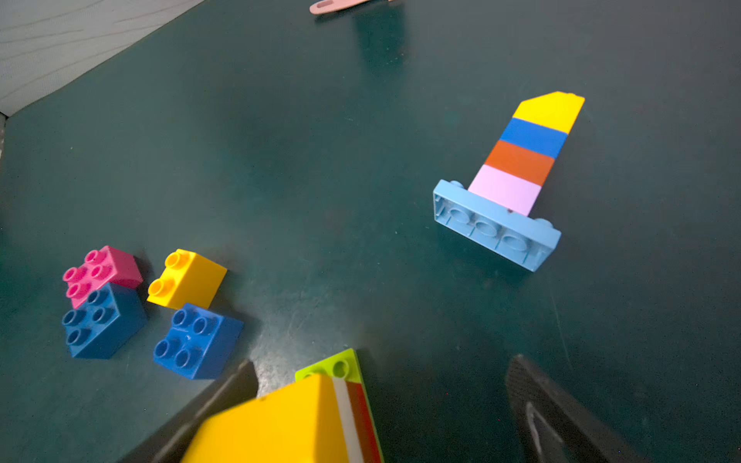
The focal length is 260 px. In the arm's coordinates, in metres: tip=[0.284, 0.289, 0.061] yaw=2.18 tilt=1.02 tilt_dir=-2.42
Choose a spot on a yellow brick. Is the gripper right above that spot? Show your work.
Yellow brick: pixel (276, 425)
Spot straight below the gripper: (392, 383)
Gap right in the picture ≈ -0.013 m
Gap up in the picture ≈ -0.010 m
Picture right, in the arm's axes = (cos(yaw), sin(yaw)) = (cos(2.18), sin(2.18)) = (-0.572, 0.820)
Picture up, in the arm's axes = (-sin(yaw), cos(yaw)) = (-0.820, -0.572)
Move = gap right · picture right + gap up · picture up = -0.013 · (-0.572, 0.820) + (-0.010) · (-0.820, -0.572) = (0.016, -0.005) m
Target = tip + move = (0.284, 0.289) + (0.016, -0.005) = (0.300, 0.284) m
Distance to move = √(0.016² + (-0.005)²) = 0.017 m
Lined up (within 0.02 m)? 0.017 < 0.02, so yes
